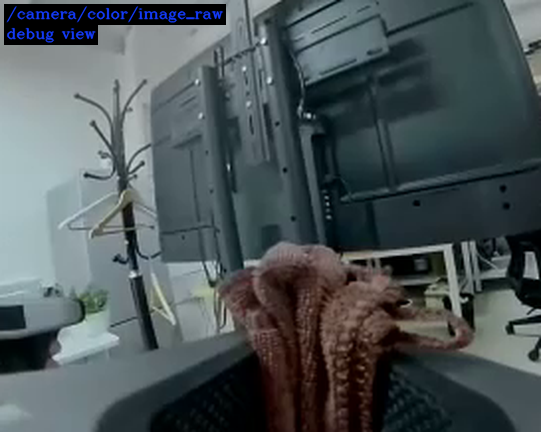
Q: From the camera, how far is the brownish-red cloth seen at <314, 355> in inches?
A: 3.5
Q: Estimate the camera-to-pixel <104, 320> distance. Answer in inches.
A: 45.0
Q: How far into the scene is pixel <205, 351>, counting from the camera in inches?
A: 3.4
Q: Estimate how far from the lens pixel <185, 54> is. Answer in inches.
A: 103.1
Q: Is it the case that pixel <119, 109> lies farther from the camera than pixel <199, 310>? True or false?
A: false
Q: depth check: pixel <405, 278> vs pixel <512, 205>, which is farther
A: pixel <405, 278>
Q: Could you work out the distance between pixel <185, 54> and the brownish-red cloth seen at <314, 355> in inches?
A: 122.0
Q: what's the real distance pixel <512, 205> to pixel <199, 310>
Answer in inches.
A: 85.6
